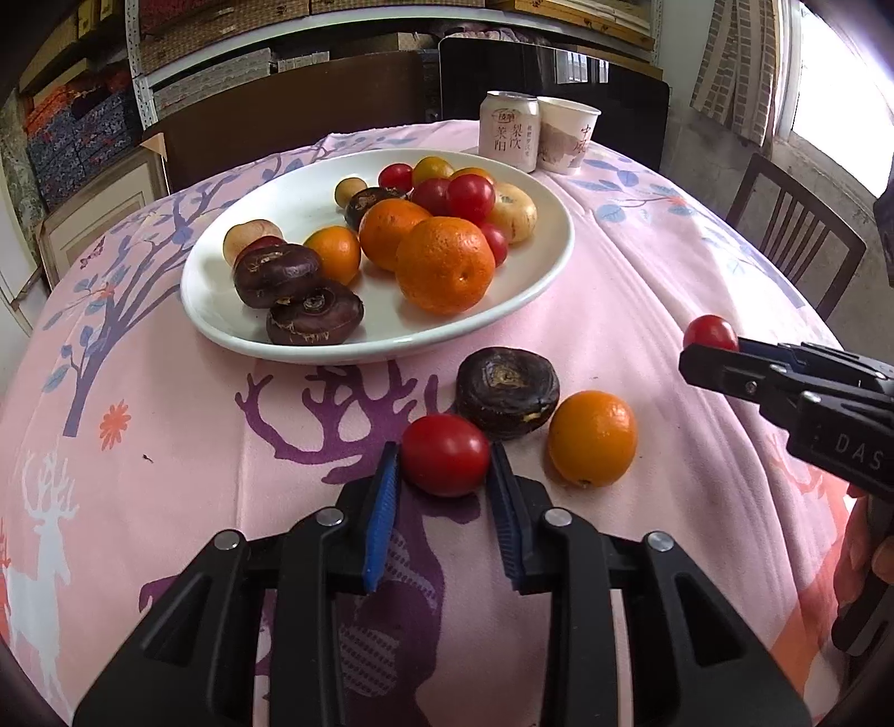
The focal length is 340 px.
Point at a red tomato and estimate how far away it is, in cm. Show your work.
Position in the image: (445, 454)
Edges: (400, 455), (490, 455)
Apparent size = 490 - 400 = 90 px
True size ≈ 3.1 cm
Depth = focal length × true size / apparent size = 340 × 3.1 / 90 = 11.7 cm
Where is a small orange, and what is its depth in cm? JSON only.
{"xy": [591, 437], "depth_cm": 11.0}
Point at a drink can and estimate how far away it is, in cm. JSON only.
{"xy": [510, 129], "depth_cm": 27.6}
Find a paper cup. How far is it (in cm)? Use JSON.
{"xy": [567, 133], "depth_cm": 28.4}
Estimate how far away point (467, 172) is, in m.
0.215
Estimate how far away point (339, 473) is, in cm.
12.9
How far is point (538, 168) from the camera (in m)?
0.337
